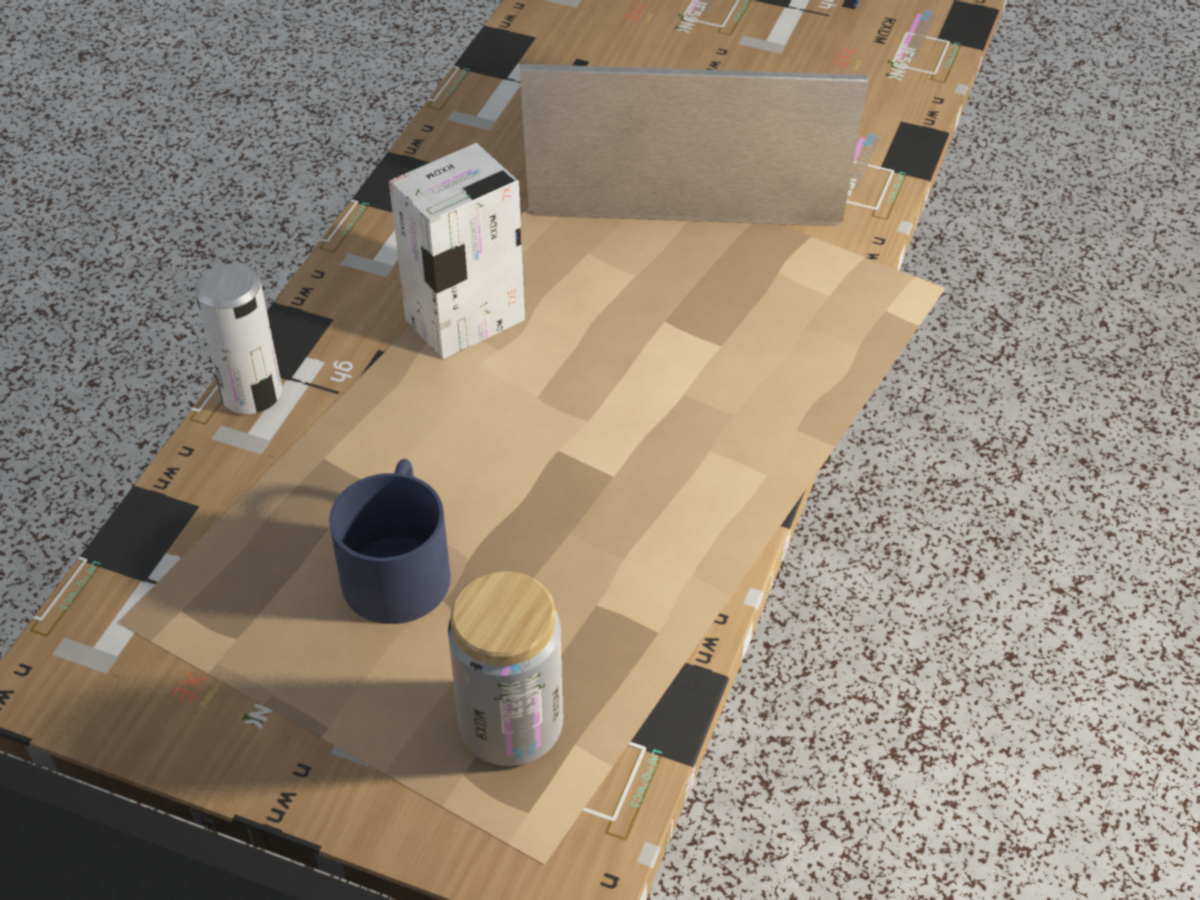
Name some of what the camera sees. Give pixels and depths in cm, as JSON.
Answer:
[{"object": "can", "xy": [239, 338], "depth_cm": 136.4}, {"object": "jar", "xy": [506, 668], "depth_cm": 111.1}]

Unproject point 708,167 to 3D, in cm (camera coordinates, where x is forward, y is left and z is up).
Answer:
(154.0, -10.1, 26.3)

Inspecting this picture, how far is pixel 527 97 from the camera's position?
1.475m

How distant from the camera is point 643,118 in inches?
58.66

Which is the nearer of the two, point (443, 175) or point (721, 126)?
point (443, 175)

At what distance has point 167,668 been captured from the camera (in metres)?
1.261

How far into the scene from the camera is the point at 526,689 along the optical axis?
3.704 feet

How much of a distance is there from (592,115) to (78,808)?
767 millimetres

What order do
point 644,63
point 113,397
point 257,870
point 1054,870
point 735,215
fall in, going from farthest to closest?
1. point 113,397
2. point 1054,870
3. point 644,63
4. point 735,215
5. point 257,870

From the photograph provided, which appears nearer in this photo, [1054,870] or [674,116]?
[674,116]

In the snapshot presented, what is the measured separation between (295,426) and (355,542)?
15.9 centimetres

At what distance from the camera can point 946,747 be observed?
209.4cm

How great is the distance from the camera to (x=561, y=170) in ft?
5.097

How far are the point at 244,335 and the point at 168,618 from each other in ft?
0.791

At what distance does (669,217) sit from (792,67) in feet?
0.951

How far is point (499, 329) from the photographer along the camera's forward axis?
150.1cm

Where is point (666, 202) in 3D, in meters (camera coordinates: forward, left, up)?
(1.584, -0.064, 0.237)

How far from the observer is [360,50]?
3096 millimetres
